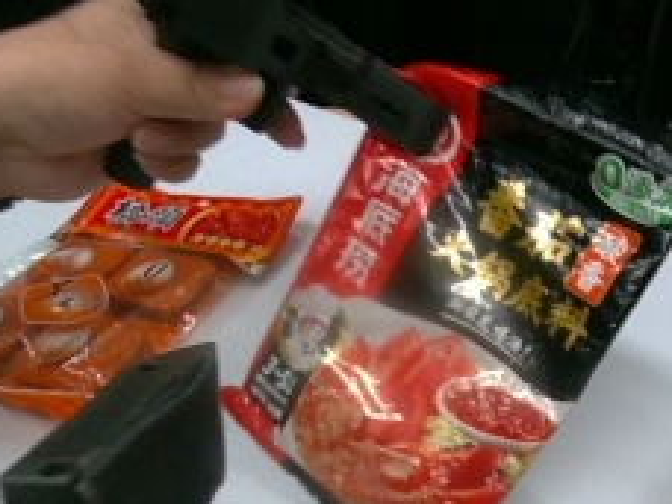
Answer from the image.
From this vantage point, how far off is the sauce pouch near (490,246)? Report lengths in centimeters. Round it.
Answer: It's 27 centimeters away.
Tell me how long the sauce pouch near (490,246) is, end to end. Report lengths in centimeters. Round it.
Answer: Looks like 20 centimeters.
